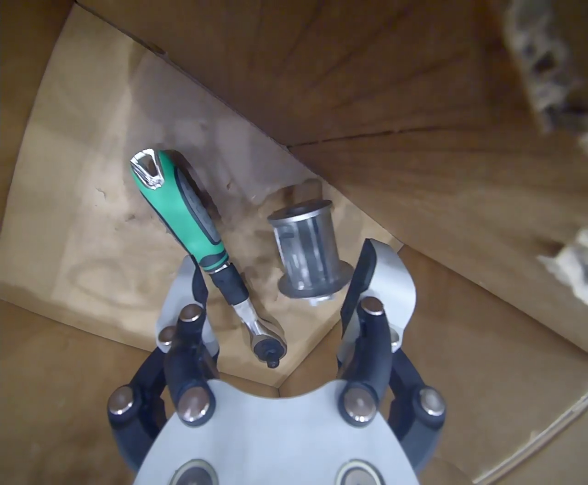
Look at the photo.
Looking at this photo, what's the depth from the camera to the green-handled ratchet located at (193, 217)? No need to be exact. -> 14 centimeters.
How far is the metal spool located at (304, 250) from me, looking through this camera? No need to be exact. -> 14 centimeters.
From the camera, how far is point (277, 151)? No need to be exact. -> 16 centimeters.
